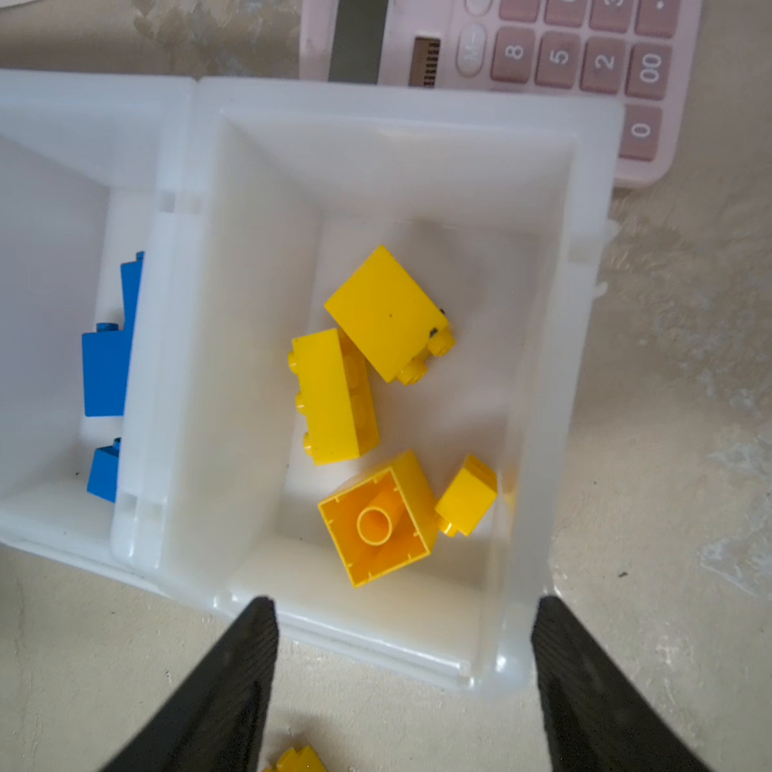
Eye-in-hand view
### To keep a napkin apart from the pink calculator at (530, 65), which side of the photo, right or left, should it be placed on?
Left.

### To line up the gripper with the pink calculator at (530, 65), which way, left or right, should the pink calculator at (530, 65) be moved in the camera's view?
Left.

